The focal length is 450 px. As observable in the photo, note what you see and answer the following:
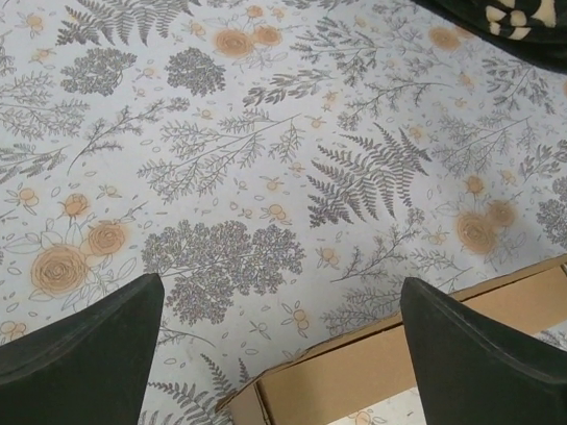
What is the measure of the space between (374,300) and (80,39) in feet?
1.228

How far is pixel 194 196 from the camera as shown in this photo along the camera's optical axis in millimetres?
388

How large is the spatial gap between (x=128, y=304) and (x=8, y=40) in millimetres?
420

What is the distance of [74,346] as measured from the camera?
3.48 inches

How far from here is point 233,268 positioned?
365 millimetres

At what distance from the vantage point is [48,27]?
0.443 meters

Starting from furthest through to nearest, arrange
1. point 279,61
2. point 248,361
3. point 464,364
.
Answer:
point 279,61
point 248,361
point 464,364

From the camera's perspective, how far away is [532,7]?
0.539m

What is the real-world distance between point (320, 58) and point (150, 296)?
41.6cm

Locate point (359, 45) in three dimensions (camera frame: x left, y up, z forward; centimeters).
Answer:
(-8.7, 19.1, 51.8)

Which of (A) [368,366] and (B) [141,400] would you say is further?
(A) [368,366]

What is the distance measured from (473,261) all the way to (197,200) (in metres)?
0.258

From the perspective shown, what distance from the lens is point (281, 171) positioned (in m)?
0.418

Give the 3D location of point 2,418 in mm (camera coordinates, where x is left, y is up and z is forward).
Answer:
(42, -31, 66)

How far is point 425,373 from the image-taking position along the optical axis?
12.4 centimetres

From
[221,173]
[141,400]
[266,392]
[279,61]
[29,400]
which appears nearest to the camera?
[29,400]

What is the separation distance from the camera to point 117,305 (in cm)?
11.4

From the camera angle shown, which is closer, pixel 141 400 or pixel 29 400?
pixel 29 400

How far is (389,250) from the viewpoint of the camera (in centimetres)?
40.1

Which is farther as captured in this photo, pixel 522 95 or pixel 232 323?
pixel 522 95

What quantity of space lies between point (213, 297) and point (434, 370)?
253 mm

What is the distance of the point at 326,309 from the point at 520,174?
0.273 metres

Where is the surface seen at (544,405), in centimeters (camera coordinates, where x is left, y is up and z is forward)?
(-4.0, -3.0, 6.7)
